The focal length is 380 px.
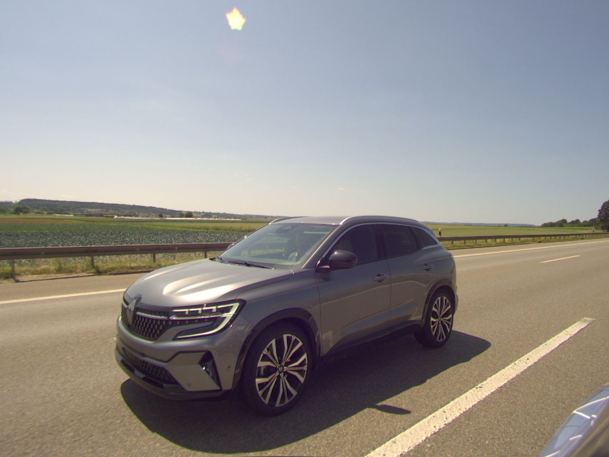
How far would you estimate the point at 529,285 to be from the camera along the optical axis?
389 inches

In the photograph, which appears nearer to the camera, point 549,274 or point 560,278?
point 560,278

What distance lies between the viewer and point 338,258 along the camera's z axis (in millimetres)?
3860

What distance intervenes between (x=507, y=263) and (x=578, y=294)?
7136mm

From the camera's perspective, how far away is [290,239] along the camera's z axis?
5004mm

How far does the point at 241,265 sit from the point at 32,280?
880 centimetres

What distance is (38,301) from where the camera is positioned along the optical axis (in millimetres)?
7148

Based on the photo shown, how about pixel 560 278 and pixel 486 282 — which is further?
pixel 560 278

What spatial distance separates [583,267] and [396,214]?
44.5 ft

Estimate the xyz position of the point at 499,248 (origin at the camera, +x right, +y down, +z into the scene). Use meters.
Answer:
(13.09, 1.27, 26.30)

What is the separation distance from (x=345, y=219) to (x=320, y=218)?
2.53 ft

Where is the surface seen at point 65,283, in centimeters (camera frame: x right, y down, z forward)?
(-606, 135, 926)

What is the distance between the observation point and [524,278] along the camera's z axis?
11.7 metres

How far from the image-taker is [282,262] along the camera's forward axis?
4015 millimetres

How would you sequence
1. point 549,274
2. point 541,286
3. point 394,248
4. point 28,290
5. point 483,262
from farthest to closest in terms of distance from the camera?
1. point 483,262
2. point 549,274
3. point 541,286
4. point 28,290
5. point 394,248

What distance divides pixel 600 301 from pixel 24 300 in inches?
455

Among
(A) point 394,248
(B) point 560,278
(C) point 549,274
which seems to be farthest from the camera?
(C) point 549,274

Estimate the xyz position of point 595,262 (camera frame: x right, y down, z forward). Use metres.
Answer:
(11.93, 1.36, 16.32)

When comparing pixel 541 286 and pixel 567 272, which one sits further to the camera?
pixel 567 272

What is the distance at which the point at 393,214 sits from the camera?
4.64 meters

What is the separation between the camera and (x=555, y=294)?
28.3ft

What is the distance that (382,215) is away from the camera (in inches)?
178

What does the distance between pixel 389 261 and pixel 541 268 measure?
12239 mm
